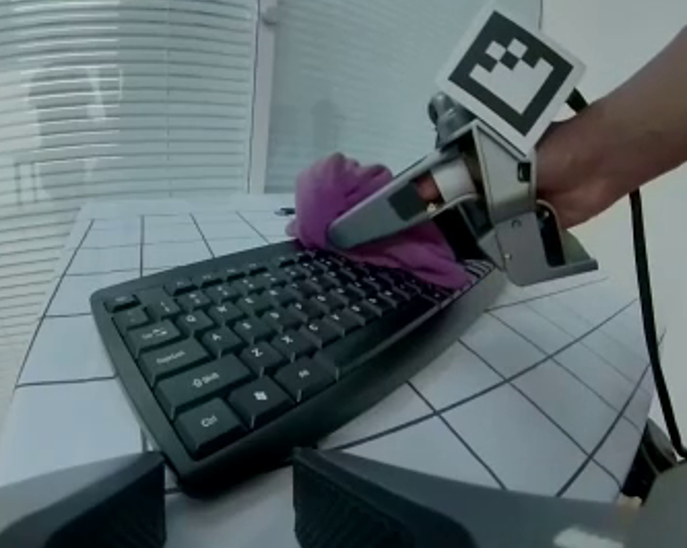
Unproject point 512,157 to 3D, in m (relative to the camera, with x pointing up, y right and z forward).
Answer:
(0.064, 0.096, 0.173)

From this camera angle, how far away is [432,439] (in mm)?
143

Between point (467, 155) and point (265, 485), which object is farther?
point (467, 155)

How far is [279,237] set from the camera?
355 millimetres

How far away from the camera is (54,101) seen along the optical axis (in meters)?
0.321

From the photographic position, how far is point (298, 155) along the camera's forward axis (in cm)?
65.6

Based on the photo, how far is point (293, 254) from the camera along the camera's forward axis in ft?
0.823

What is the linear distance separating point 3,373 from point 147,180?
558mm

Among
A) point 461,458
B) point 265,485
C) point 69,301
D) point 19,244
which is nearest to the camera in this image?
point 265,485

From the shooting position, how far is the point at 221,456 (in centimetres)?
9.1

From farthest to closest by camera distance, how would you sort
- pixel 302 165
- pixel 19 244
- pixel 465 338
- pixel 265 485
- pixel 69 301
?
pixel 302 165 → pixel 19 244 → pixel 465 338 → pixel 69 301 → pixel 265 485

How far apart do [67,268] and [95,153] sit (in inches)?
13.25

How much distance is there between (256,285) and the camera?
7.63 inches

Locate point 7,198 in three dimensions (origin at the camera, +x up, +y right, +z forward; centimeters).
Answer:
(14.7, -54.0, 31.6)

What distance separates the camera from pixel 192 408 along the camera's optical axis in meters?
0.101

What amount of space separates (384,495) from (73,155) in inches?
23.54

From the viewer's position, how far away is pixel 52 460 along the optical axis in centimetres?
7.2

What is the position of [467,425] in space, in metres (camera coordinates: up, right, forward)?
(-0.076, 0.068, 0.156)

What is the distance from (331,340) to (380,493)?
10.2cm

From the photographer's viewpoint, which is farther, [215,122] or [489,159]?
[215,122]

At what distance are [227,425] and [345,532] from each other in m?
0.056

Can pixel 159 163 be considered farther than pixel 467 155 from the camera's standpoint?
Yes

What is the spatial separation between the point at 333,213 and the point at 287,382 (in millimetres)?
145
